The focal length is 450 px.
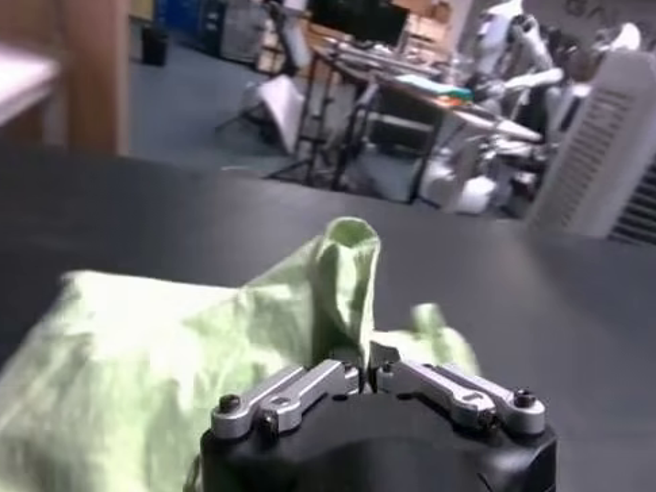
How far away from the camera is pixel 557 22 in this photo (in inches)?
315.87

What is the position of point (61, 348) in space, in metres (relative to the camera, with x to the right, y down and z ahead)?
(-0.156, 0.060, 0.265)

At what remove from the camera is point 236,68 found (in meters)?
5.71

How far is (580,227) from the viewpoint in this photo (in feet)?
4.36

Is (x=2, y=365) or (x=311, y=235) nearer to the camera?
(x=2, y=365)

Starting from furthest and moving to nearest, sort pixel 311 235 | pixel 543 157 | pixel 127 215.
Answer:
1. pixel 543 157
2. pixel 311 235
3. pixel 127 215

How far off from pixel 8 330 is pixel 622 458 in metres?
0.46

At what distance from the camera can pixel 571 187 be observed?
1.41 metres

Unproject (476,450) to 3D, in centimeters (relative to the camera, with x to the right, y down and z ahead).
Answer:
(4.9, 6.8, 14.4)

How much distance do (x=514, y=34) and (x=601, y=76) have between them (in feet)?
4.47

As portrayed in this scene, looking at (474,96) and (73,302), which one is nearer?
(73,302)

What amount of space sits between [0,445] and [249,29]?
6.31 meters

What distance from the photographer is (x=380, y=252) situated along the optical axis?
53.3 cm

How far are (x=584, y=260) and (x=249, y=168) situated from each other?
2.41 meters

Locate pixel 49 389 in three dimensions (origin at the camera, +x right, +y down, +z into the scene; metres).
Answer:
(-0.148, 0.076, 0.240)

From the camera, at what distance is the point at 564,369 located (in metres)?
0.42

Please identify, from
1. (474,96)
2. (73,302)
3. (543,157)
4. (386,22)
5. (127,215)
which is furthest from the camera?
(386,22)

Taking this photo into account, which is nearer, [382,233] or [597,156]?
[382,233]

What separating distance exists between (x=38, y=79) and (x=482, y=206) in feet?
8.74

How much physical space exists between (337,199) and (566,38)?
9.48 m

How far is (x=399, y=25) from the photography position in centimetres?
381.2

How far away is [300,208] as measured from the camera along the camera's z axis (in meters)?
0.58

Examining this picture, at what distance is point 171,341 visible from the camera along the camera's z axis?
27.8 cm
